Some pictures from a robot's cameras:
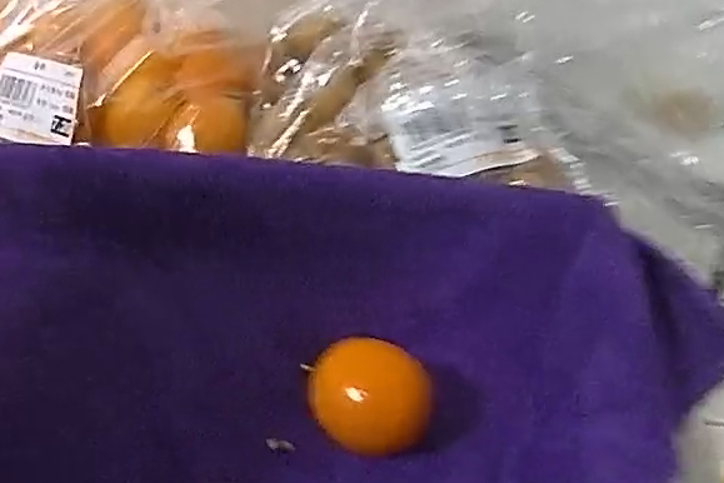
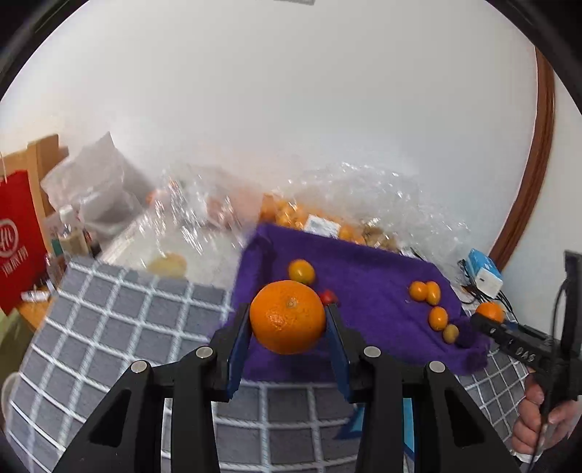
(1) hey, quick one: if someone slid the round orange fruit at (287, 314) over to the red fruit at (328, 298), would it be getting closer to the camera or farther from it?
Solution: Farther.
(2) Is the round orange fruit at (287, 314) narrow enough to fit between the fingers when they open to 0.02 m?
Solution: No.
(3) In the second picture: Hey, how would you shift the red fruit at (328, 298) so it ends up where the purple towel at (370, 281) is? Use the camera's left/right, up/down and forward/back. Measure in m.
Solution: 0.081 m to the right / 0.007 m up / 0.076 m forward.
